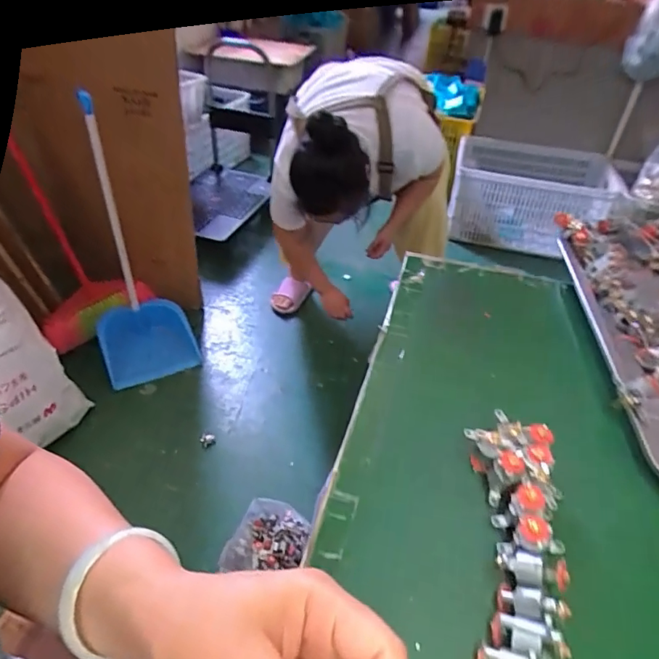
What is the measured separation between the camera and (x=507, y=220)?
6.802ft

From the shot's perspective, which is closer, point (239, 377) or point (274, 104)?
point (239, 377)

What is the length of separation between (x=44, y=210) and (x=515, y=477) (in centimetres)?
134.4

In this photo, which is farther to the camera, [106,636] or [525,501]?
[525,501]

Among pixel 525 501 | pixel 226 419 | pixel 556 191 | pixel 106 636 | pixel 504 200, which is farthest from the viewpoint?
pixel 504 200

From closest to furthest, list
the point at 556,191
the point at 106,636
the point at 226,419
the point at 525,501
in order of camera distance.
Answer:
the point at 106,636 → the point at 525,501 → the point at 226,419 → the point at 556,191

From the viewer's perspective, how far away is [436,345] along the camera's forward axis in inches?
19.18

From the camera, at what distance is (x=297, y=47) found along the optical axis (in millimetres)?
1458

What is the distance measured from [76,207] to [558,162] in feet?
5.197

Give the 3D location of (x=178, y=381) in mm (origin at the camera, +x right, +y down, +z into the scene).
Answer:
(-395, 136, 1315)

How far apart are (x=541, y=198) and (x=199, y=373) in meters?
1.365

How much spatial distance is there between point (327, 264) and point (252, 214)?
313 mm

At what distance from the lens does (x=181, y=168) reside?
4.306 feet

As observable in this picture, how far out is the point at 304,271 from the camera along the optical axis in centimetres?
135.5

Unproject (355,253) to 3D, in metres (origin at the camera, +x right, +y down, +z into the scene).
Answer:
(0.082, -0.241, 1.591)

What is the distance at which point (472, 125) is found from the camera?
79.33 inches

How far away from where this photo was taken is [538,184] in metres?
1.733

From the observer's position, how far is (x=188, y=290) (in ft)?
4.825

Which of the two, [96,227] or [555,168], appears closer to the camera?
[96,227]

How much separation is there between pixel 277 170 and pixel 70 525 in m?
1.035

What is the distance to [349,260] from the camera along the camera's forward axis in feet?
5.388

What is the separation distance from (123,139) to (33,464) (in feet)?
3.557

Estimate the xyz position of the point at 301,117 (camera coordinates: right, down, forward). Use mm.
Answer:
(-59, -450, 1066)
